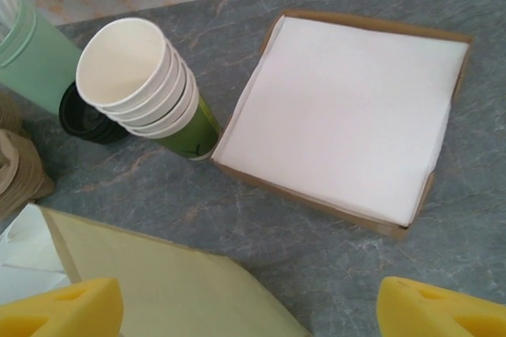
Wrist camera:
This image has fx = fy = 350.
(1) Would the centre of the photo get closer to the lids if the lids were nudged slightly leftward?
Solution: No
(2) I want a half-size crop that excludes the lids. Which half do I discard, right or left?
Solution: Left
